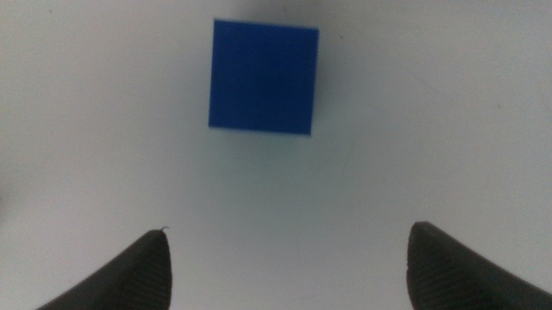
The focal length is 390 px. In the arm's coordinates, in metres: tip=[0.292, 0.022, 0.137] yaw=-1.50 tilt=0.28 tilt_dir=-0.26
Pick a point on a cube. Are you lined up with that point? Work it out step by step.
Cube: pixel (265, 76)
Where the gripper would land: (265, 186)
Gap right in the picture ~ -0.001 m
Gap up in the picture ~ 0.061 m
Picture right, in the arm's axes = (cos(yaw), sin(yaw)) = (cos(-1.50), sin(-1.50)) = (0.071, -0.997)
Picture up, in the arm's axes = (-sin(yaw), cos(yaw)) = (0.997, 0.071)
Move = gap right * picture right + gap up * picture up = -0.001 * (0.071, -0.997) + 0.061 * (0.997, 0.071) = (0.061, 0.005) m
Goal = tip + move = (0.292, 0.022) + (0.061, 0.005) = (0.353, 0.027) m
Distance to move = sqrt(0.061**2 + 0.005**2) = 0.061 m
Lined up (within 0.02 m)? 0.061 >= 0.02, so no
